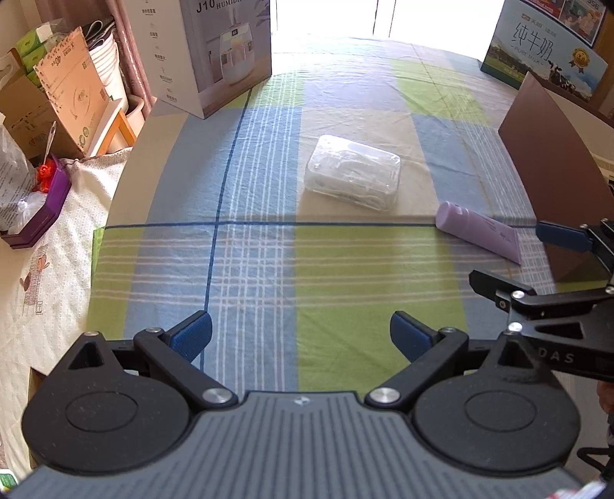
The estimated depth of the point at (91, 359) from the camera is 0.074 m.
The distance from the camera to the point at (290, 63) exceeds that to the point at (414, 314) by 0.175 m.
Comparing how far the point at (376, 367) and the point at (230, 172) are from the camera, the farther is the point at (230, 172).
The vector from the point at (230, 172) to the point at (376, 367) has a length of 0.228 m.
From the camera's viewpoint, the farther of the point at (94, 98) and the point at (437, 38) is the point at (437, 38).
